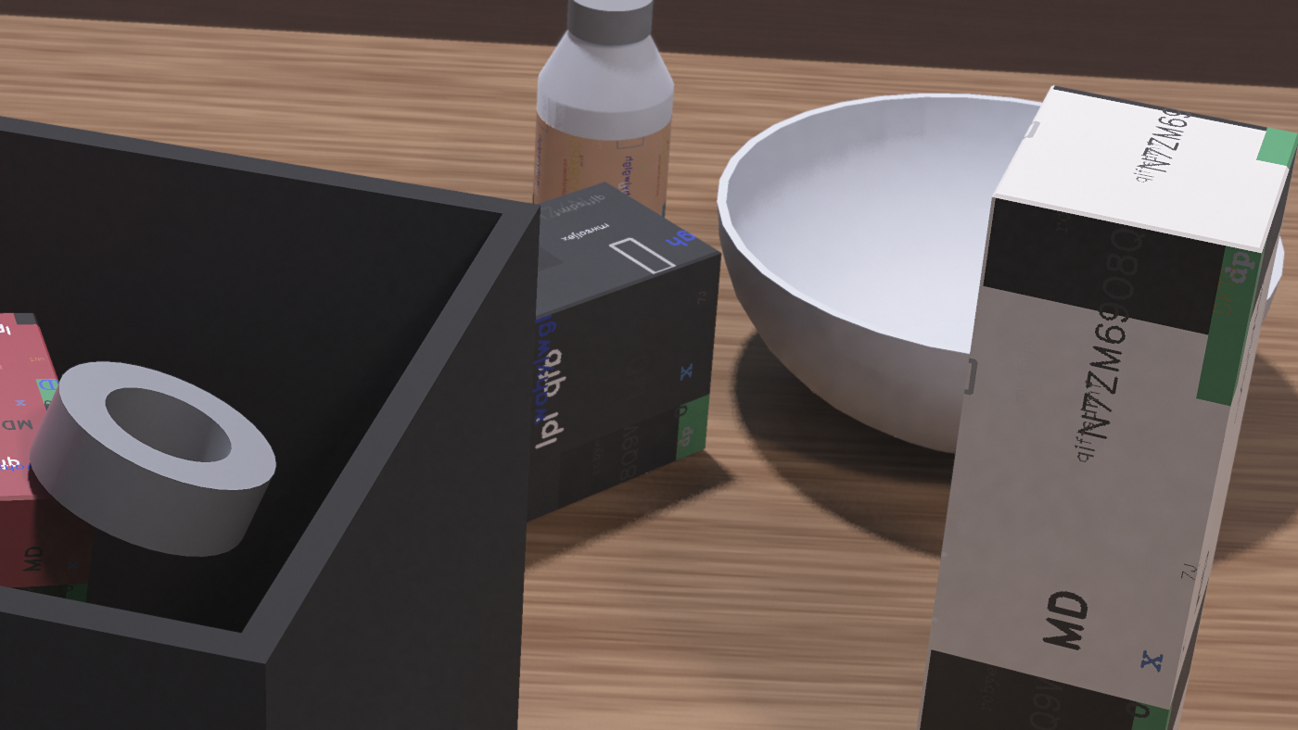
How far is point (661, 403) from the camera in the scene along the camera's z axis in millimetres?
877

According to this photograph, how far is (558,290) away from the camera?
83.5 centimetres

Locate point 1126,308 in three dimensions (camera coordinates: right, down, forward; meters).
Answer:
(0.114, -0.013, 0.640)

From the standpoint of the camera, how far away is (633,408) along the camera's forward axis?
2.851ft

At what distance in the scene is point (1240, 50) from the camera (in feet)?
9.02

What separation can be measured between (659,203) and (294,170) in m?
0.30

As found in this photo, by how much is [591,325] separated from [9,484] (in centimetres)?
24.9

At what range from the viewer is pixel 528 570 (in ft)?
2.75

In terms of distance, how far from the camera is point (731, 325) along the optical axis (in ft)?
3.20

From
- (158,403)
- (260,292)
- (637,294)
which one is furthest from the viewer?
(637,294)

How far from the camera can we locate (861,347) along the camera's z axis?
847mm

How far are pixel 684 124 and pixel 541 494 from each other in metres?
0.30

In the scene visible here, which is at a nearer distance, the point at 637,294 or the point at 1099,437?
the point at 1099,437

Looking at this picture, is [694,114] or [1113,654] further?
[694,114]

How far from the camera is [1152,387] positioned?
2.126 ft

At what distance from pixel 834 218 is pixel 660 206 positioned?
6.4 centimetres

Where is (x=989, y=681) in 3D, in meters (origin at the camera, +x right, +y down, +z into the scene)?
(0.090, 0.083, 0.706)

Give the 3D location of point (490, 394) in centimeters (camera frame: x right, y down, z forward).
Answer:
(-3.9, 0.7, 66.4)

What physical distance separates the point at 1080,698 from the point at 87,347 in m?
0.28

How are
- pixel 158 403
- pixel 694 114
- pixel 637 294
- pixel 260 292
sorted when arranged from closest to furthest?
pixel 158 403 < pixel 260 292 < pixel 637 294 < pixel 694 114

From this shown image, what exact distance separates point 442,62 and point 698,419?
31.8 centimetres

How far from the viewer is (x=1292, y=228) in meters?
1.07
